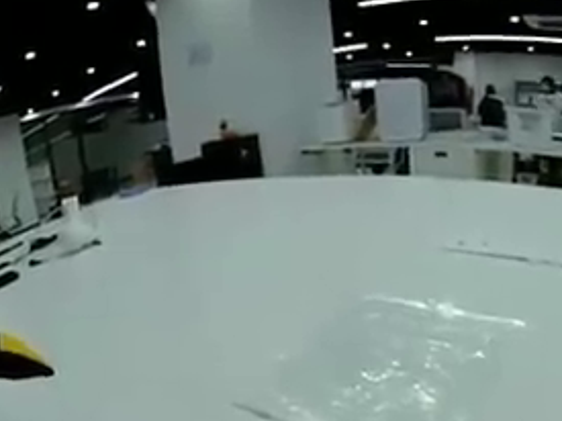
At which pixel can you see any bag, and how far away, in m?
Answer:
(397, 375), 0.298 m
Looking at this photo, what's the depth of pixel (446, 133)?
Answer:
2.608 m.
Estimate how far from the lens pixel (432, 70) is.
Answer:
4.162 m.
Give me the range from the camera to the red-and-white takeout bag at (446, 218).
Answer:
Can't see any red-and-white takeout bag.
